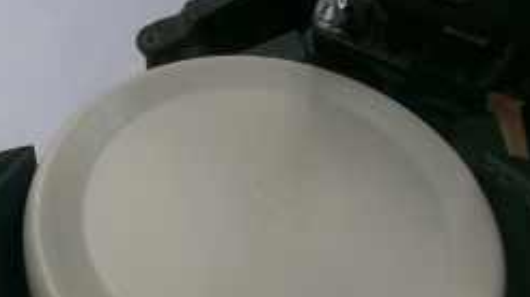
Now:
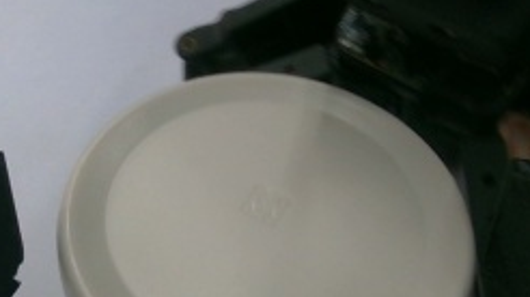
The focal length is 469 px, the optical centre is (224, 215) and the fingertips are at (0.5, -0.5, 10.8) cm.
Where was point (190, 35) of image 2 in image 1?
[153, 29]
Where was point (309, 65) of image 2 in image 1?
[286, 52]
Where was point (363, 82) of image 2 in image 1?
[343, 67]
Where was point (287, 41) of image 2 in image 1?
[254, 34]
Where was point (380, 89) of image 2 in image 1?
[362, 73]
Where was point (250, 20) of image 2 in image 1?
[217, 8]
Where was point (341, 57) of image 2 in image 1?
[318, 41]
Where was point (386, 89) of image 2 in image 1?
[369, 72]
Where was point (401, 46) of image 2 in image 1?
[382, 24]
